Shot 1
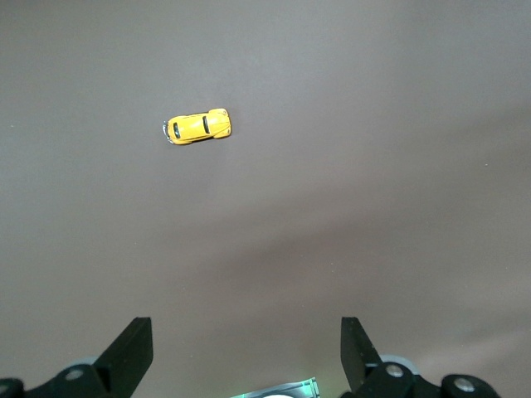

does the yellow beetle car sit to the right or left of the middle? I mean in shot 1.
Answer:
Left.
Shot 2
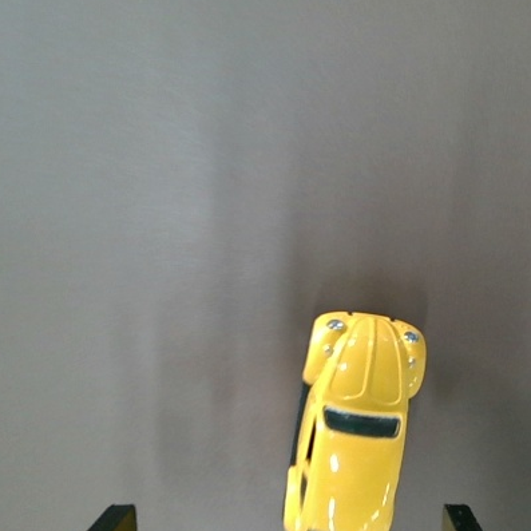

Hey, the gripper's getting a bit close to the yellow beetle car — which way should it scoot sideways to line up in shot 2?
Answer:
Right.
